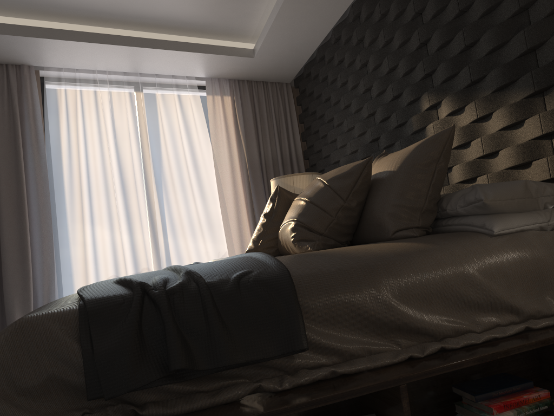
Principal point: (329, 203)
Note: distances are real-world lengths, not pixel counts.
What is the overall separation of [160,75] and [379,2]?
238 cm

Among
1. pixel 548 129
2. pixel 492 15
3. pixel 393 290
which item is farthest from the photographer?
pixel 492 15

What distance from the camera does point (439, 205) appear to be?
7.20ft

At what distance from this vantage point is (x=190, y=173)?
185 inches

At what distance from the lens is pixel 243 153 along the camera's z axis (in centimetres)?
486

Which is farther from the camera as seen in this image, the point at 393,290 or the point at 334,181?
the point at 334,181

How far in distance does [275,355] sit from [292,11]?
3.12 m

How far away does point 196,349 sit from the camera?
4.06 feet

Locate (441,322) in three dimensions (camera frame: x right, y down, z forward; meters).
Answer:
(0.36, 0.38, 1.52)

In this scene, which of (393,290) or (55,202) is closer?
(393,290)

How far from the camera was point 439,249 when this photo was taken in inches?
65.9

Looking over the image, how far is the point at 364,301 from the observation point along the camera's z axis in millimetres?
1455

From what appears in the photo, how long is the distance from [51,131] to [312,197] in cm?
302

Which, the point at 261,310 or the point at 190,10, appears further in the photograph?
the point at 190,10

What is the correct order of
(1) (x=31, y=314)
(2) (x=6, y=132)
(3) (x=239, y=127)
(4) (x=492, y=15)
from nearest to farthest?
(1) (x=31, y=314)
(4) (x=492, y=15)
(2) (x=6, y=132)
(3) (x=239, y=127)

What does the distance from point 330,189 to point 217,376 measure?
3.60 feet

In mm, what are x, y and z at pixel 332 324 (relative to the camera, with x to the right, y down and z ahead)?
(9, 363, 1424)

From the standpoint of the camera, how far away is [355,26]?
3.80m

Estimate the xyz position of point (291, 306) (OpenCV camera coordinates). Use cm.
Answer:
(-11, 29, 135)

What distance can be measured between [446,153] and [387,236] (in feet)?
1.52

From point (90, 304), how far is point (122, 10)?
324 cm

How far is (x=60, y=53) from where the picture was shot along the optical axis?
3912 millimetres

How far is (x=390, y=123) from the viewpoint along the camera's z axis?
135 inches
